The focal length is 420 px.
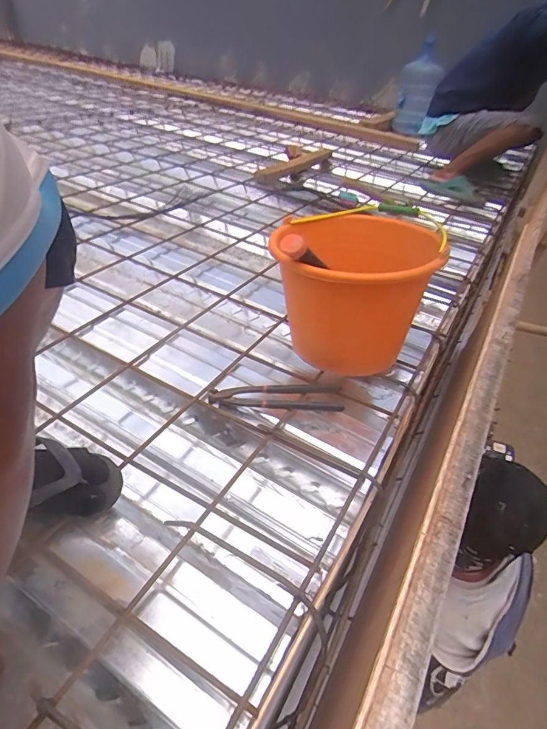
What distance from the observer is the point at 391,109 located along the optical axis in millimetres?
2207

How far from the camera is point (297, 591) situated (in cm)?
45.9

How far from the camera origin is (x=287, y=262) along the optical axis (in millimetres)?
652

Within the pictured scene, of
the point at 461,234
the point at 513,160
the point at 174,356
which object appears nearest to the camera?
the point at 174,356

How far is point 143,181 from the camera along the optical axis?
59.11 inches

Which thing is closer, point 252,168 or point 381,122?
point 252,168

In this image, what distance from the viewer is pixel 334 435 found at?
67.8 centimetres

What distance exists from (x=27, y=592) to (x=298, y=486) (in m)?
0.38

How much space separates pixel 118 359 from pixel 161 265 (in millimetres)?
379

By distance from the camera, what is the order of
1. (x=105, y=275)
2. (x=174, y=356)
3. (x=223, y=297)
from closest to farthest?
1. (x=174, y=356)
2. (x=223, y=297)
3. (x=105, y=275)

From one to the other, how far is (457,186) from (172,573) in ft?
5.14

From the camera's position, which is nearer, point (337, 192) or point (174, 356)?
point (174, 356)

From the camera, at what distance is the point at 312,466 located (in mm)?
645

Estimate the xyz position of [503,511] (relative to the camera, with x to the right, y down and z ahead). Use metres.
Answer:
(0.477, 0.305, 0.864)

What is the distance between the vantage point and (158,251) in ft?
3.73

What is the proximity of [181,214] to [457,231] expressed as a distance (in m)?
0.93

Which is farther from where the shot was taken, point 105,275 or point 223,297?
point 105,275

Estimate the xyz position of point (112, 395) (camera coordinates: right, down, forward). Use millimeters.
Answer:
(-303, 59, 787)

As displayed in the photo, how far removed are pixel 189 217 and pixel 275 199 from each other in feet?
1.03

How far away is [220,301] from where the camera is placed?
101.5 centimetres

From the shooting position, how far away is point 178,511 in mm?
627

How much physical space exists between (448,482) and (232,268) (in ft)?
2.49

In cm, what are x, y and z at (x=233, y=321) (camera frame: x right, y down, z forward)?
(-9.7, -10.3, 100.9)
